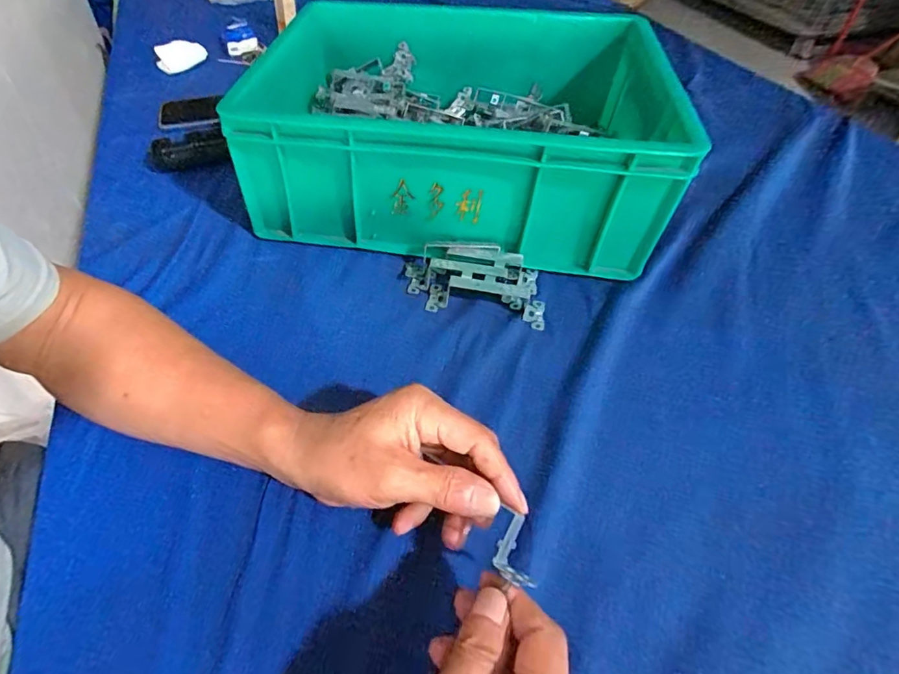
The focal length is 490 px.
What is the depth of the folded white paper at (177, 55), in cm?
79.8
